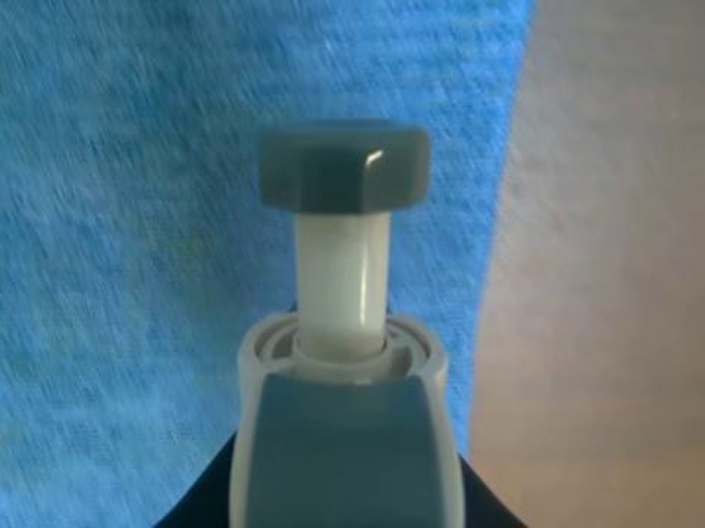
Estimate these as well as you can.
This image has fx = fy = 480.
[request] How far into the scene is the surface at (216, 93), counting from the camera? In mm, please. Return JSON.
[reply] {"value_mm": 152}
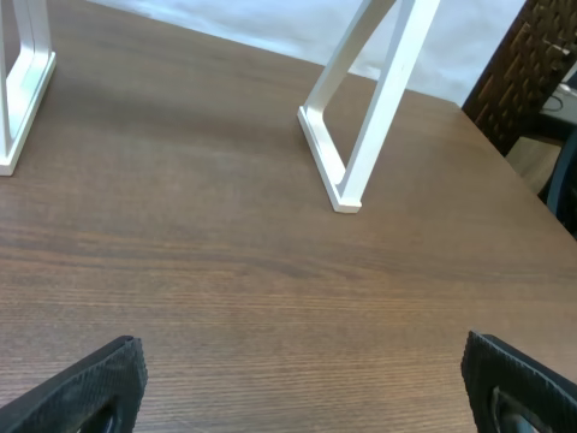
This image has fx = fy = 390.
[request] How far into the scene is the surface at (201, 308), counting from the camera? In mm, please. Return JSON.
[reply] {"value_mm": 267}
